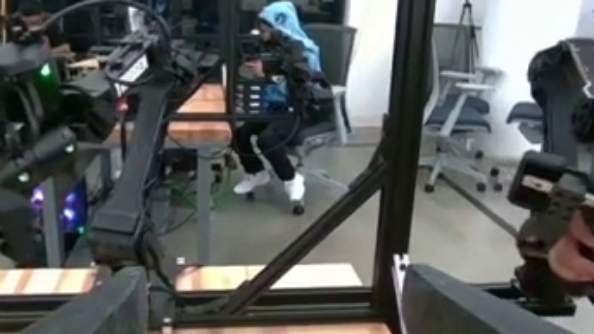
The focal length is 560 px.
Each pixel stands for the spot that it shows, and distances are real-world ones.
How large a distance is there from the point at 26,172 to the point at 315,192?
3183 millimetres

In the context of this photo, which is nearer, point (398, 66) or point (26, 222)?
point (26, 222)

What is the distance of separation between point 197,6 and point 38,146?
3.46 m

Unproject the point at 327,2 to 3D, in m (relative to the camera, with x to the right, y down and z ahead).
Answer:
(0.239, -1.379, 4.849)

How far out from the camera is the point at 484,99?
4.35 meters

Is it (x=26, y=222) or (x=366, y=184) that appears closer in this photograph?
(x=26, y=222)

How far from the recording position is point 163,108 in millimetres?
747

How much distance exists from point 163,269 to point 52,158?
292 millimetres

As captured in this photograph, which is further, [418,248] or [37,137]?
[418,248]

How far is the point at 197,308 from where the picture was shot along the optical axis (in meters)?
0.77

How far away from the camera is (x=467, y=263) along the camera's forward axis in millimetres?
2997

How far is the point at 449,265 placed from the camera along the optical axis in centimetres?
296.0

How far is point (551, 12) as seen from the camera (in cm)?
428.5

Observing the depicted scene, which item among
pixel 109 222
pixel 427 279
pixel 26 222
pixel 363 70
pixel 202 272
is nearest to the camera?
pixel 427 279

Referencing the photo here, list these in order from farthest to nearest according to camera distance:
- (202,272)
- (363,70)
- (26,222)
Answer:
1. (363,70)
2. (202,272)
3. (26,222)

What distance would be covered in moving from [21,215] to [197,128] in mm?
1562

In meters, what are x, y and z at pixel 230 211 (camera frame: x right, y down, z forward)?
(-0.398, 0.266, 3.278)

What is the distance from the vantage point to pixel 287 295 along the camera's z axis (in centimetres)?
83.2

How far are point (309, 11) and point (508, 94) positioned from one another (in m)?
1.71

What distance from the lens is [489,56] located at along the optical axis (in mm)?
4448

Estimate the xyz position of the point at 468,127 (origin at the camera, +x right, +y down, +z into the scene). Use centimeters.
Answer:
(122.5, -28.1, 423.0)

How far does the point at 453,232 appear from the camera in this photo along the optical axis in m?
3.37

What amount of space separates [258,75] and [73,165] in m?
2.13
